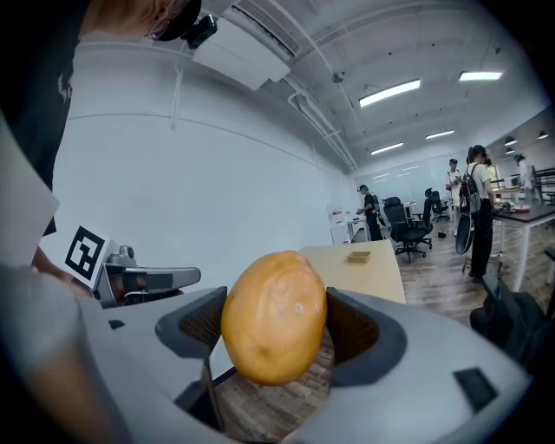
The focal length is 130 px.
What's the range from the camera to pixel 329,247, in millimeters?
1322 mm
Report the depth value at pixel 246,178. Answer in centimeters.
112.3 cm
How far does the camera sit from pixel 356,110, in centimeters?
244.2 cm
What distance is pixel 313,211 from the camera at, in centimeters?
198.9 cm
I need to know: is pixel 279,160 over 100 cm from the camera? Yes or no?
Yes
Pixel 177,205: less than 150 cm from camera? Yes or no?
Yes
